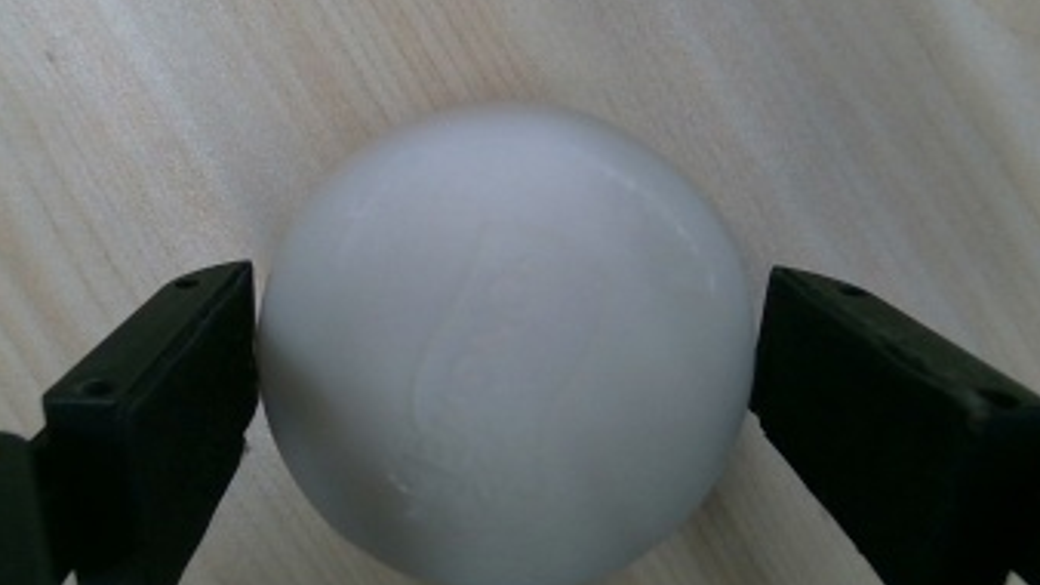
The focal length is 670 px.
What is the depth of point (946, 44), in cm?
11.2
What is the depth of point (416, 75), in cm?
11.4
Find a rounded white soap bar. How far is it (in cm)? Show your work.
Location: (506, 324)
Endpoints: (413, 571), (597, 124)
Size in the image = √((597 − 413)² + (571 − 124)²) = 483 px
Actual size ≈ 6.2 cm
Depth = focal length × actual size ÷ size in the image = 670 × 6.2 ÷ 483 = 8.6 cm
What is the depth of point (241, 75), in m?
0.114
